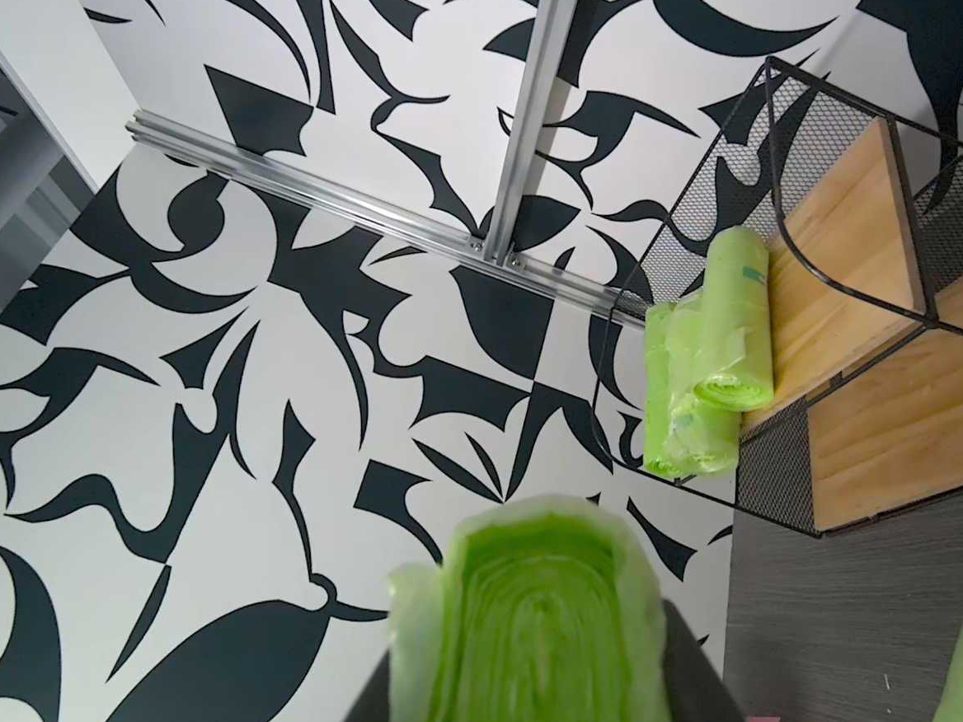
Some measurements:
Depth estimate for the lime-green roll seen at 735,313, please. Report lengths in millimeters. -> 402mm
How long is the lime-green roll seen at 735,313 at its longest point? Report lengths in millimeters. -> 137mm
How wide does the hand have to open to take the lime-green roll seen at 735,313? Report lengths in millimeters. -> 48mm
